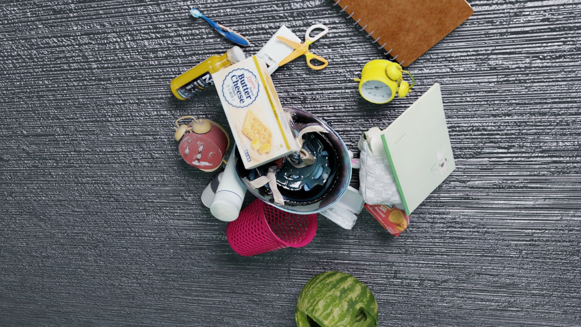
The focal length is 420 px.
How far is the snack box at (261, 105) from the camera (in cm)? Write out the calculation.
Opposite edges: (235, 63), (273, 160)
Actual size parallel to the image plane ≈ 21.2 cm
Size in the image = √((273 − 235)² + (160 − 63)²) = 104 px
Distance from the camera = focal length × actual size / size in the image = 420 × 21.2 / 104 = 85.6 cm
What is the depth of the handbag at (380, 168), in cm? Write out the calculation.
Opposite edges: (377, 127), (400, 209)
Actual size parallel to the image plane ≈ 19.5 cm
Size in the image = √((400 − 377)² + (209 − 127)²) = 85 px
Distance from the camera = focal length × actual size / size in the image = 420 × 19.5 / 85 = 96.4 cm
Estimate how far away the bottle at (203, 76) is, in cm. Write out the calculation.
Opposite edges: (172, 94), (243, 52)
Actual size parallel to the image plane ≈ 17.9 cm
Size in the image = √((243 − 172)² + (94 − 52)²) = 82 px
Distance from the camera = focal length × actual size / size in the image = 420 × 17.9 / 82 = 91.7 cm
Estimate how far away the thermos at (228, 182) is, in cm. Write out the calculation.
Opposite edges: (233, 151), (212, 215)
Actual size parallel to the image plane ≈ 16.1 cm
Size in the image = √((233 − 212)² + (215 − 151)²) = 67 px
Distance from the camera = focal length × actual size / size in the image = 420 × 16.1 / 67 = 100.9 cm
